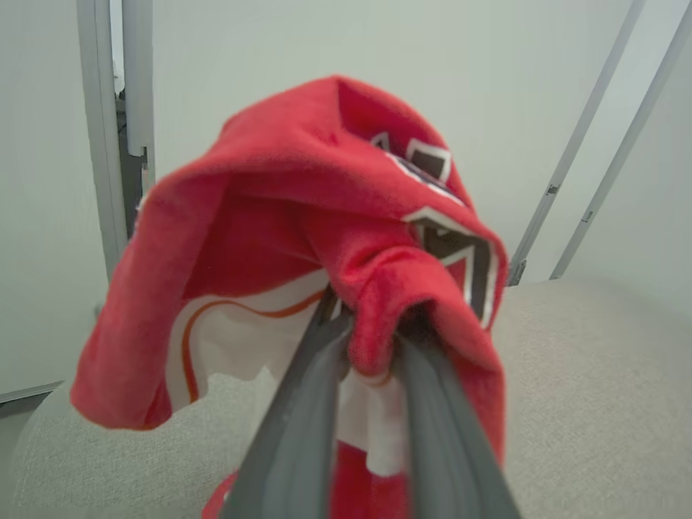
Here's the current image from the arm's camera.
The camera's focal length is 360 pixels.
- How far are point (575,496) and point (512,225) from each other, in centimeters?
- They're about 88.2 centimeters apart.
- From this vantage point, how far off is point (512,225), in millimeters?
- It's about 1073 millimeters away.
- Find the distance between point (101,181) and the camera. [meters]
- Around 0.524 meters.
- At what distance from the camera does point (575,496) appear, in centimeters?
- Approximately 31.6 centimeters.
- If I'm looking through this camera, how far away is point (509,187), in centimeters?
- It's 96.1 centimeters away.
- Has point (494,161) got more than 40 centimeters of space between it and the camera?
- yes
